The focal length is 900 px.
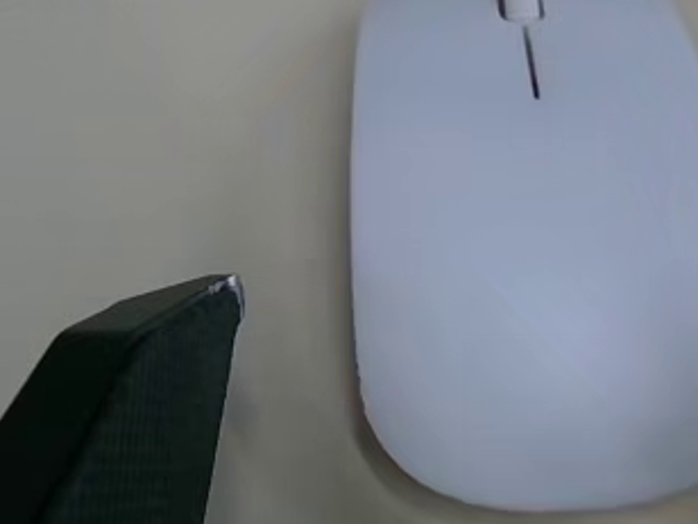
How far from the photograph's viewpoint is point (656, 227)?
117 millimetres

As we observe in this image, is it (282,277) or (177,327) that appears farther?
(282,277)

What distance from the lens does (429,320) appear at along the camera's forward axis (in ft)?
0.372

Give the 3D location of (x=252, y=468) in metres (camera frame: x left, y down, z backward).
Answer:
(0.012, 0.027, -0.120)

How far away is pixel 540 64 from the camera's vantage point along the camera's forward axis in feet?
0.452

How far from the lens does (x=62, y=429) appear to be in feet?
0.225

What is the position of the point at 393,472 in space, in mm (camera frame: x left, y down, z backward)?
(-6, 27, -119)

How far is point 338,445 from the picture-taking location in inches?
4.78

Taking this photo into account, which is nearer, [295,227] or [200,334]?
[200,334]

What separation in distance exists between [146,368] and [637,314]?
0.062 metres

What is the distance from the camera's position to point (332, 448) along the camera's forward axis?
0.398 ft

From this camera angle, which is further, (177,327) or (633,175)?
(633,175)

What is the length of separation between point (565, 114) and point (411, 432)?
2.16 inches

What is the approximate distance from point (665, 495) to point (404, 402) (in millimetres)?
33

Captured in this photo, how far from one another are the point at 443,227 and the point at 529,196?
13mm

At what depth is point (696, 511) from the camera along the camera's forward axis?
110mm

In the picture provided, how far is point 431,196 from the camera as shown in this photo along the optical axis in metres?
0.125

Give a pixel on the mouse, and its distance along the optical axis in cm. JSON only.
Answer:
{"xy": [540, 237], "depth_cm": 11.8}
